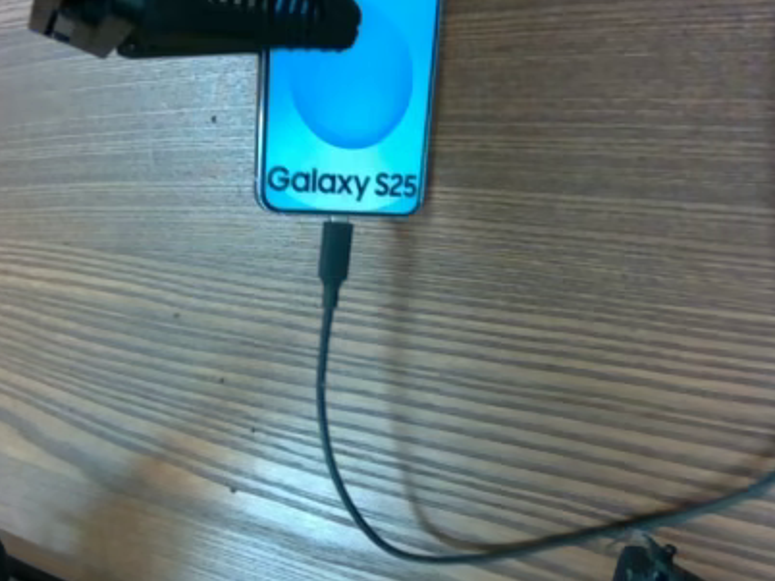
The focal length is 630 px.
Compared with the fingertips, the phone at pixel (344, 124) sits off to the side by 12 millimetres right.
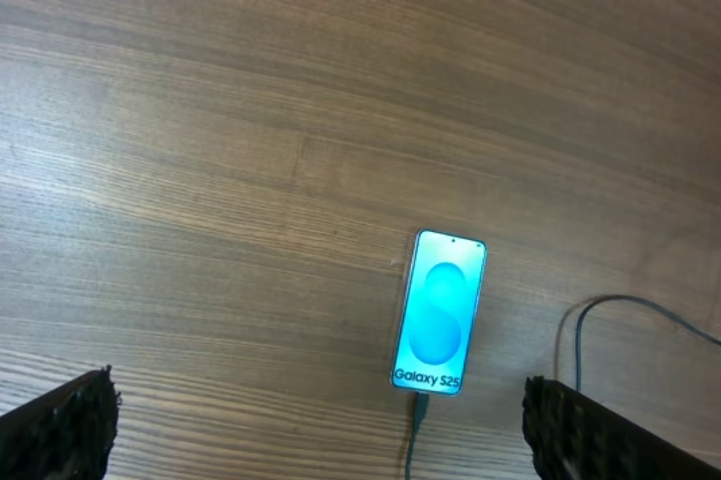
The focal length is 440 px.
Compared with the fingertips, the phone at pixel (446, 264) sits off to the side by 108 millimetres right.
